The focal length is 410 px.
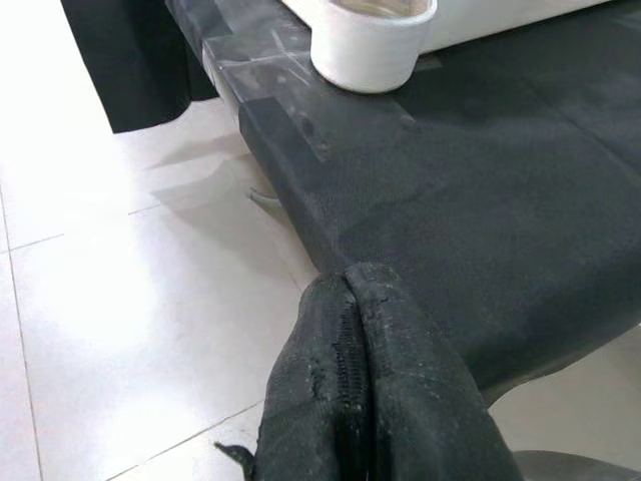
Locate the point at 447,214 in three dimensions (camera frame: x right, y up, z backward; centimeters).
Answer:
(6.8, 1.2, -22.4)

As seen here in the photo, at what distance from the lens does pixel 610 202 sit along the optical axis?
23.9 cm

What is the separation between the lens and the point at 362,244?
0.686ft

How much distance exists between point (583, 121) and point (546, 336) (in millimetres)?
176

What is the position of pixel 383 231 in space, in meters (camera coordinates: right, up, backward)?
(0.031, 0.002, -0.215)

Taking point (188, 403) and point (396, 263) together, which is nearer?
point (396, 263)

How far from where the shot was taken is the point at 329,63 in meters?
0.270

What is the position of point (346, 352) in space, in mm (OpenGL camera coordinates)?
(4, -19, -66)

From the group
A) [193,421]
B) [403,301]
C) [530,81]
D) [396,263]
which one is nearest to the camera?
[403,301]

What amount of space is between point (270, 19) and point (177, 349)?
31.20 inches

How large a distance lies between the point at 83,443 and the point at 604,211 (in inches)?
36.43

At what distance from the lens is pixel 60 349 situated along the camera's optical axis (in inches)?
34.71

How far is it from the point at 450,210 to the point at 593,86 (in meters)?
0.188

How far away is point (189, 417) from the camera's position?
2.746ft

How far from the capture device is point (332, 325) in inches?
2.84

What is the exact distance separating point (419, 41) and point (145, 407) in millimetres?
867

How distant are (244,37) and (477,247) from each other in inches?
9.41

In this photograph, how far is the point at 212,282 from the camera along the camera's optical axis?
104.6cm

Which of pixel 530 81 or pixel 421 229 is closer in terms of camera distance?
pixel 421 229

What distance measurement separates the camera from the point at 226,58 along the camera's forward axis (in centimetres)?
30.1

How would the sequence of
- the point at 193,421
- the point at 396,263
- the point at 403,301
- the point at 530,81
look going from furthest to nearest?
the point at 193,421, the point at 530,81, the point at 396,263, the point at 403,301

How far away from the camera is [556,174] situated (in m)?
0.251
